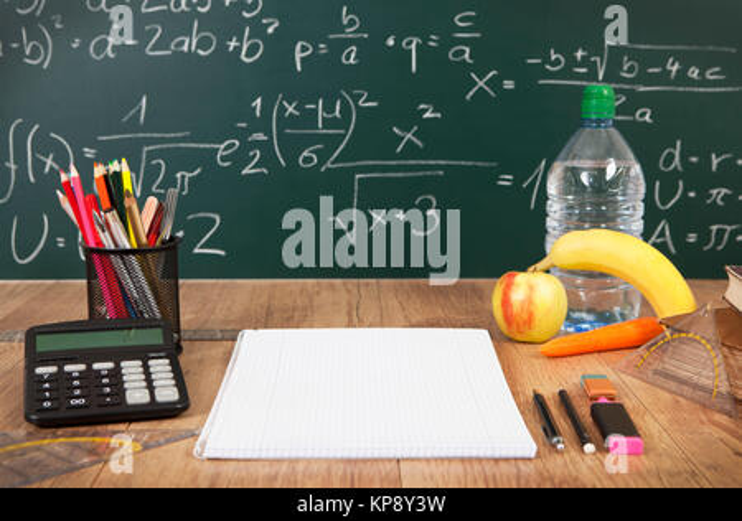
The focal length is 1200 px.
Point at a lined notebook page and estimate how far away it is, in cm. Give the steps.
Pixel: (363, 396)
Edges: (218, 396), (511, 396)
Size in pixels = 511 - 218 = 293 px
Real size ≈ 20.8 cm
Depth = focal length * real size / size in pixels = 1200 * 20.8 / 293 = 85.2 cm
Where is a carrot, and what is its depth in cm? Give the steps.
Pixel: (605, 338)
Edges: (541, 352), (662, 327)
Size in pixels = sqrt((662 - 541)^2 + (352 - 327)^2) = 124 px
Real size ≈ 9.9 cm
Depth = focal length * real size / size in pixels = 1200 * 9.9 / 124 = 95.8 cm
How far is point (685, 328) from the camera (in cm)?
90.0
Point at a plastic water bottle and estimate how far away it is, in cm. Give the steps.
Pixel: (596, 205)
Edges: (596, 86), (596, 327)
Size in pixels = 327 - 86 = 241 px
Real size ≈ 23.9 cm
Depth = focal length * real size / size in pixels = 1200 * 23.9 / 241 = 119.0 cm
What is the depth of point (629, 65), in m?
1.22
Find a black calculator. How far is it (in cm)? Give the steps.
Pixel: (103, 373)
Edges: (25, 376), (182, 371)
Size in pixels = sqrt((182 - 25)^2 + (376 - 371)^2) = 157 px
Real size ≈ 11.0 cm
Depth = focal length * real size / size in pixels = 1200 * 11.0 / 157 = 84.1 cm
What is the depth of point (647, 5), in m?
1.21
